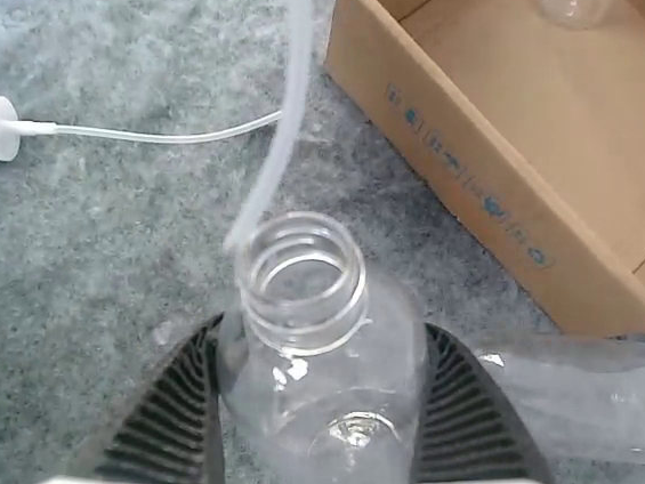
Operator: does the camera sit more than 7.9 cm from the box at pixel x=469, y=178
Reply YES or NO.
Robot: YES
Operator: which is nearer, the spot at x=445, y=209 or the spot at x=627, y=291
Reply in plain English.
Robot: Comparing the spot at x=445, y=209 and the spot at x=627, y=291, the smaller distance from the camera belongs to the spot at x=627, y=291.
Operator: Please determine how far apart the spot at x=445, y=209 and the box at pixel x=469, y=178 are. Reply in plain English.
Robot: The segment joining the spot at x=445, y=209 and the box at pixel x=469, y=178 has a length of 3 cm.
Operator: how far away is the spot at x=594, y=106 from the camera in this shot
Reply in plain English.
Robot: The depth at the spot at x=594, y=106 is 24 cm.
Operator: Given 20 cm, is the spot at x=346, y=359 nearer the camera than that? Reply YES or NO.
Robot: YES
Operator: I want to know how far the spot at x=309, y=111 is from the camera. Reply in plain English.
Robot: The camera's distance to the spot at x=309, y=111 comes out to 23 cm.
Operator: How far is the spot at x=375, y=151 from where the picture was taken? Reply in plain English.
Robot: Measured from the camera, the spot at x=375, y=151 is 22 cm away.
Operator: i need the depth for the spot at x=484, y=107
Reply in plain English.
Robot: From the viewpoint of this photo, the spot at x=484, y=107 is 23 cm away.
